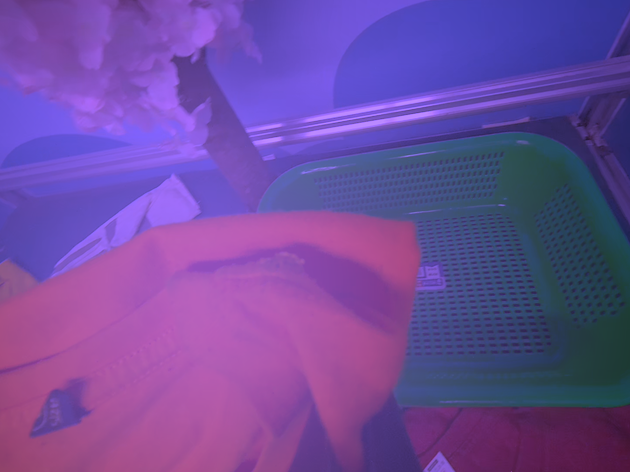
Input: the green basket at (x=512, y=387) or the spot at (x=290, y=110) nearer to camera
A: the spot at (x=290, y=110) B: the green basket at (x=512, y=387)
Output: B
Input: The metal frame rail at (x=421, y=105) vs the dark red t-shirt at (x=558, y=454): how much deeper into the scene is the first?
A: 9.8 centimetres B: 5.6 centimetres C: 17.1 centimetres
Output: C
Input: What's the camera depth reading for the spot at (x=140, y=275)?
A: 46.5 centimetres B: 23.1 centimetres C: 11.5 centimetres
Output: C
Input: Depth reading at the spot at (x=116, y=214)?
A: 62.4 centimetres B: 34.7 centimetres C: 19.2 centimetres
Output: A
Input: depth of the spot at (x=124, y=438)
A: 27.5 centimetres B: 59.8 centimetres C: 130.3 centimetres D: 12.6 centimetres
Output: D
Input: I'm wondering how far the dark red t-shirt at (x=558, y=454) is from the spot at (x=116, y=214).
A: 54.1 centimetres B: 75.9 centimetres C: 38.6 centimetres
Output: B
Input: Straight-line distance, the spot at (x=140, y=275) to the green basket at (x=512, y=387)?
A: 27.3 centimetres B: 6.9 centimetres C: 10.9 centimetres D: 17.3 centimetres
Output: A
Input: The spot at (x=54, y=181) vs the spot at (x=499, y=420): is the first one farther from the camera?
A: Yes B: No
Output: A
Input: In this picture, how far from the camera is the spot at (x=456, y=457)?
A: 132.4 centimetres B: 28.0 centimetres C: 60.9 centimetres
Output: B
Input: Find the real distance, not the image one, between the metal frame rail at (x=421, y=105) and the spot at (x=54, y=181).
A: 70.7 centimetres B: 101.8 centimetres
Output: A
